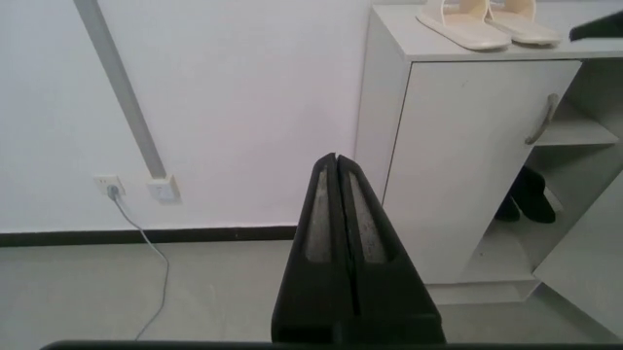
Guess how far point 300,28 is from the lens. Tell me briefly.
It's 70.5 cm away.
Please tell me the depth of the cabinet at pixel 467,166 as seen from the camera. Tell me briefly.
Estimated at 59.8 cm.
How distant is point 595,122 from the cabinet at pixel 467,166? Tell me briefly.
Somewhere around 36.7 cm.
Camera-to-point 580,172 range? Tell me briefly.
74.1 cm or so.
